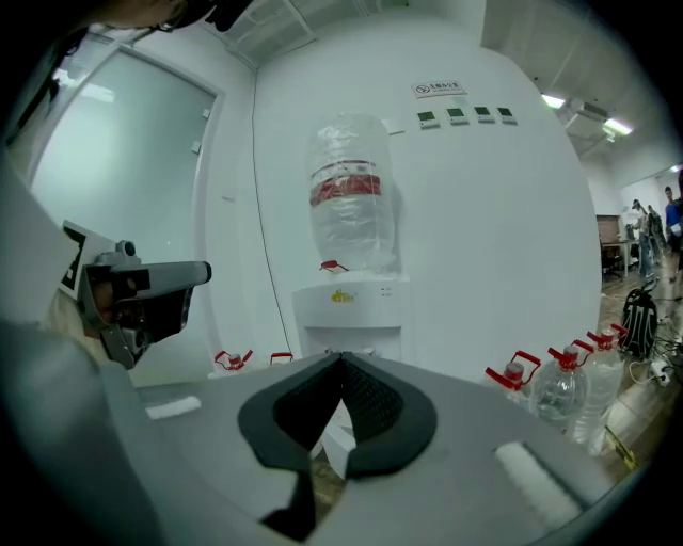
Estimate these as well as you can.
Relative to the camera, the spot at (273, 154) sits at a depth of 78.7 centimetres.
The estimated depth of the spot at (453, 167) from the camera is 49.0 centimetres.
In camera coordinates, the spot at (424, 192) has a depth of 53.8 centimetres.
